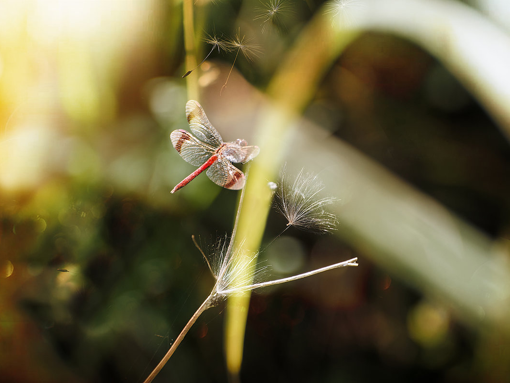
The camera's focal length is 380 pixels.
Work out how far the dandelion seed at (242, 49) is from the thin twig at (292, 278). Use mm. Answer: 89mm.
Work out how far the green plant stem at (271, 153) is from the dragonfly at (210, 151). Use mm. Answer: 24mm.
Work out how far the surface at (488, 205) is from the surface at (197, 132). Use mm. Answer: 118mm.
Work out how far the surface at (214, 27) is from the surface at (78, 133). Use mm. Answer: 67mm.
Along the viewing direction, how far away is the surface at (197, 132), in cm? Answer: 14.6cm.
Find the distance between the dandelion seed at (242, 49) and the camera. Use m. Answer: 0.150m.
